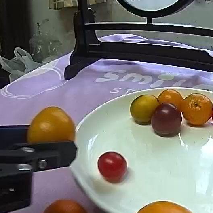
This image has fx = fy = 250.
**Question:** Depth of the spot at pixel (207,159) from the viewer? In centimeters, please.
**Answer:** 26.6

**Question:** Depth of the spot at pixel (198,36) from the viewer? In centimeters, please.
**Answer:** 104.1

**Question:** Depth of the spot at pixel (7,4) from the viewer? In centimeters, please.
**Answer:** 138.8

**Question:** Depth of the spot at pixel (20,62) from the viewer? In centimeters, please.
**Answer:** 125.4

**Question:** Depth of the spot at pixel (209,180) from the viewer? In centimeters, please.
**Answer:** 23.7

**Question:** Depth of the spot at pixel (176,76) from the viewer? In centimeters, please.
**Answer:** 47.7

